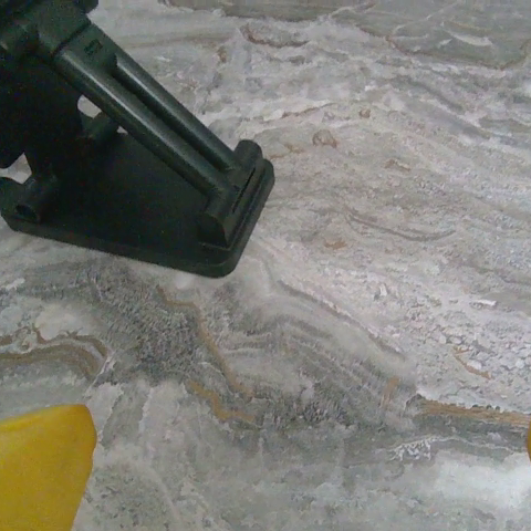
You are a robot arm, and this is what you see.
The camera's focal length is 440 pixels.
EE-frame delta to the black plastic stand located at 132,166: left: 8.6 cm, up: 2.5 cm and forward: 14.1 cm
